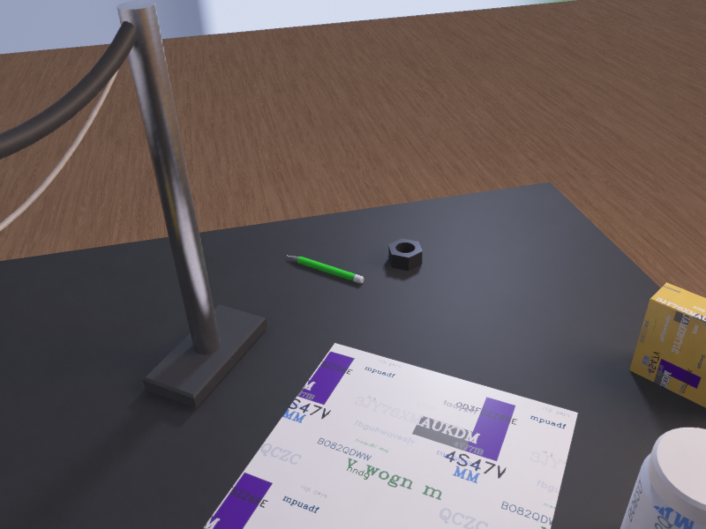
Q1. Depth difference? the pen @ 328,269 vs. the spot at 661,293. Use a full sentence.
A1. Subtracting the depth of the spot at 661,293 from that of the pen @ 328,269 gives 6.4 in.

Q2. Taking 46 in as the threshold, is the nut @ 405,254 beyond it from the camera? (yes/no)
A2. no

Q3. What is the depth value of the spot at 642,426? Use a full sentence.
A3. The spot at 642,426 has a depth from the camera of 19.6 in.

Q4. 10 in: is the spot at 446,448 farther than that from the camera? (yes/no)
A4. yes

